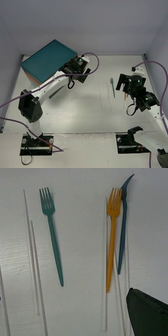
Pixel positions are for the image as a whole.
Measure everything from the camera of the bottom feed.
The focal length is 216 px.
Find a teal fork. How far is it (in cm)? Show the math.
Pixel: (53, 237)
Edge pixels: (44, 187), (62, 286)
Size in the image = √((62 − 44)² + (286 − 187)²) = 101 px
True size ≈ 18.5 cm
Distance from the camera = focal length × true size / size in the image = 216 × 18.5 / 101 = 39.6 cm
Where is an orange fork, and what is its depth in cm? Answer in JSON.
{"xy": [112, 242], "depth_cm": 36.1}
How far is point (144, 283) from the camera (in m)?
0.35
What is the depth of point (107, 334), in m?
0.35
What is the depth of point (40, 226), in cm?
39.0
